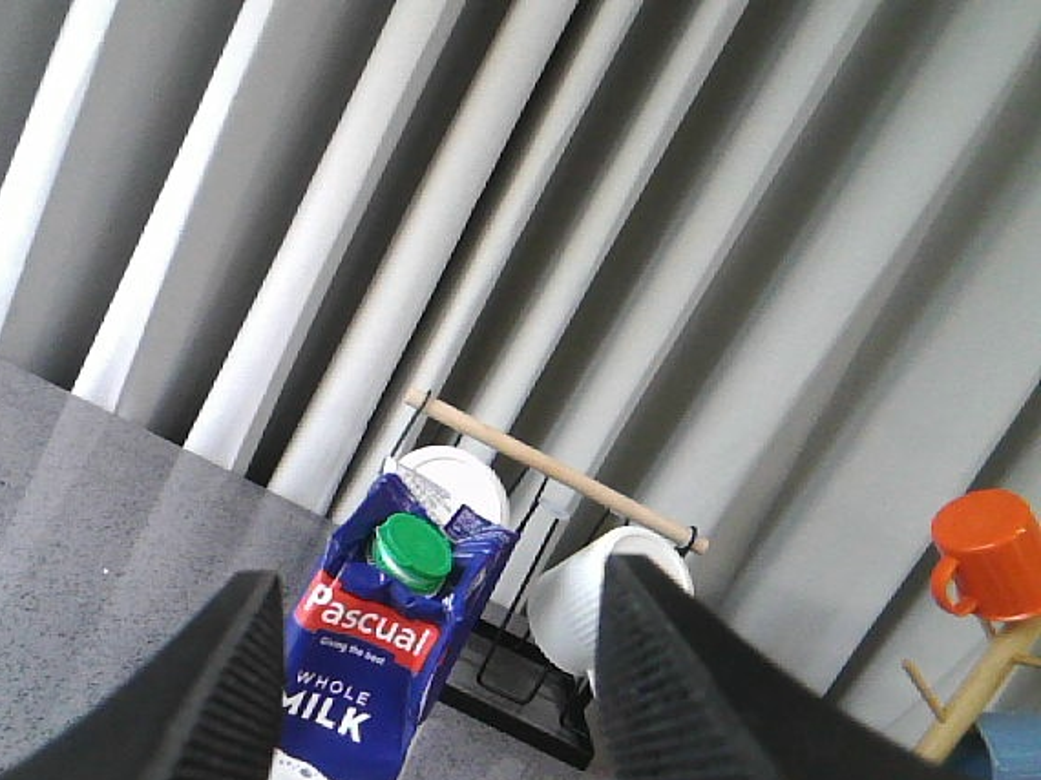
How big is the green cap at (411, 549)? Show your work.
True span ≈ 3.0 cm
Edge pixels: (378, 527), (445, 573)
Span in pixels = √((445 - 378)² + (573 - 527)²) = 81 px
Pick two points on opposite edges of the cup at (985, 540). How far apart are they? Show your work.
True span ≈ 9.3 cm
Edge pixels: (985, 490), (985, 618)
Span in pixels = 618 - 490 = 128 px
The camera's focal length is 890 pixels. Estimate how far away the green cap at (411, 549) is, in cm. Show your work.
Distance = focal length × true span / span in pixels = 890 × 3.0 / 81 = 33.0 cm
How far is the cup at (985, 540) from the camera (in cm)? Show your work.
Distance = focal length × true span / span in pixels = 890 × 9.3 / 128 = 64.7 cm
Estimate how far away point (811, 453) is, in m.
0.831
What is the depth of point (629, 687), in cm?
10.6
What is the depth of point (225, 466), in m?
0.810
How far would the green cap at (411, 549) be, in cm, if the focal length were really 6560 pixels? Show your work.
Distance = focal length × true span / span in pixels = 6560 × 3.0 / 81 = 243.0 cm
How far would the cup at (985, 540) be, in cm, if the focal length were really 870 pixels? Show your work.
Distance = focal length × true span / span in pixels = 870 × 9.3 / 128 = 63.2 cm
